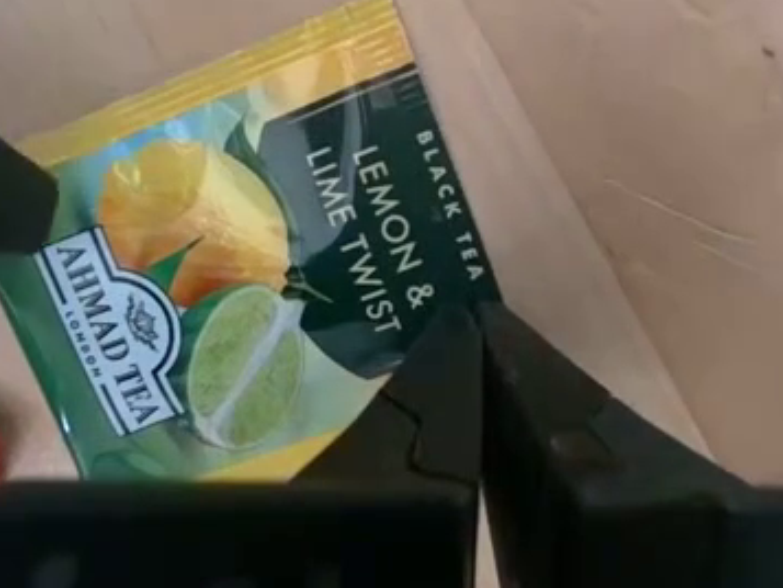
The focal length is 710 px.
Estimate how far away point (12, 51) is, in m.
0.120
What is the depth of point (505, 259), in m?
0.106
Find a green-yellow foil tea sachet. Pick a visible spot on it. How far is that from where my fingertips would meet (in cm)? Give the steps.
Where the fingertips would meet: at (475, 352), depth ≈ 10.9 cm
Green-yellow foil tea sachet: at (242, 277), depth ≈ 10.7 cm
Forward = object depth - fingertip depth = 10.7 - 10.9 = -0.2 cm
Right of the fingertips ≈ -3.5 cm
Down from the fingertips ≈ -1.1 cm
Total distance = √(forward² + right² + down²) = √((-0.2)² + (-3.5)² + (-1.1)²) = 3.7 cm
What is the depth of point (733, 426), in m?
0.102
